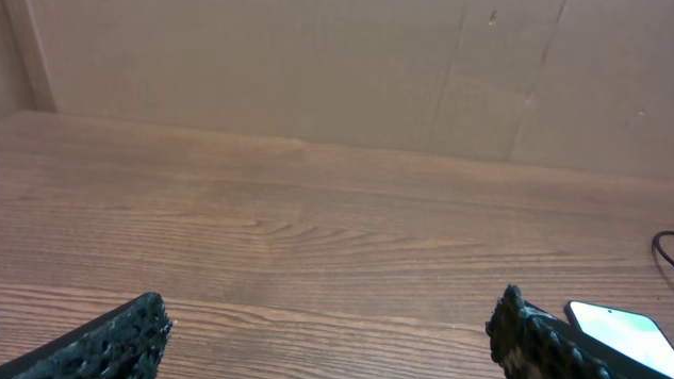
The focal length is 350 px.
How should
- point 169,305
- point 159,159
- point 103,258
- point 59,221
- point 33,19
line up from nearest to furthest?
point 169,305, point 103,258, point 59,221, point 159,159, point 33,19

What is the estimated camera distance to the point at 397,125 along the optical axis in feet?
2.01

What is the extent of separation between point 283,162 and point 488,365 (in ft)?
1.25

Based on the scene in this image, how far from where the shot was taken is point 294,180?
49.1 cm

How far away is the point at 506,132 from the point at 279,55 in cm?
41.3

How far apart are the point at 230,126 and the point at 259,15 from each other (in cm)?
19.4

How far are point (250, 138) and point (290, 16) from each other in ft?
0.68

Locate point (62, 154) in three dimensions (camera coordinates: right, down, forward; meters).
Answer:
(-0.394, -0.050, 0.491)

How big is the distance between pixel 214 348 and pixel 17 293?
179mm

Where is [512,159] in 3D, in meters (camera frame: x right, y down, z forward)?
(0.322, -0.056, 0.633)

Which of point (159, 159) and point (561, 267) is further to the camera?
point (159, 159)

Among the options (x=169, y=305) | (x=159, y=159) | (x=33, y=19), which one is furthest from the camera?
(x=33, y=19)

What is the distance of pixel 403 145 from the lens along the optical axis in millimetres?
629

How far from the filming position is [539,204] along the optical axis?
500 millimetres

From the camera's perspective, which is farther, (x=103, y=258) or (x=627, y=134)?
(x=627, y=134)

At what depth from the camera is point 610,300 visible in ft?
1.14

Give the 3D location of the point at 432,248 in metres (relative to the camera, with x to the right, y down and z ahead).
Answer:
(0.108, 0.067, 0.390)

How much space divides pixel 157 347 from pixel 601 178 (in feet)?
2.39

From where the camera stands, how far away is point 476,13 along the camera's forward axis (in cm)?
52.1

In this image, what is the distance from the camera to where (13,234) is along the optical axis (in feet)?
1.13

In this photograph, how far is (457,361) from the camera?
272mm

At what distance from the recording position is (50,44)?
0.57m

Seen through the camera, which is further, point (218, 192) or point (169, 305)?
point (218, 192)
